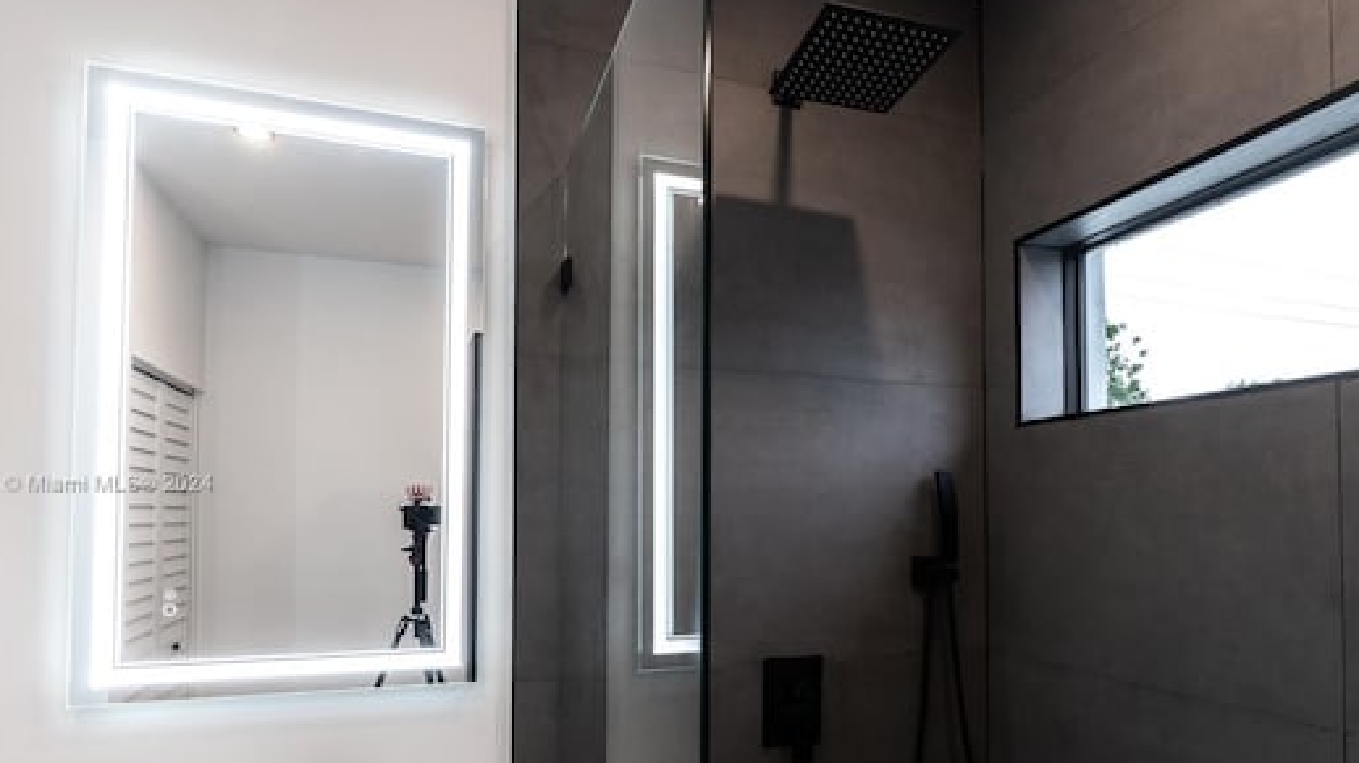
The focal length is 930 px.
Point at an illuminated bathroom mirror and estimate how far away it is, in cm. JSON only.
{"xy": [271, 391], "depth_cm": 139.2}
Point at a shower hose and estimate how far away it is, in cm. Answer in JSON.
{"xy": [966, 745], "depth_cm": 182.9}
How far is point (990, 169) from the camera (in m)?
1.864
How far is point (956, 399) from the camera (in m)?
1.847
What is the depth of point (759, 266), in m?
1.708
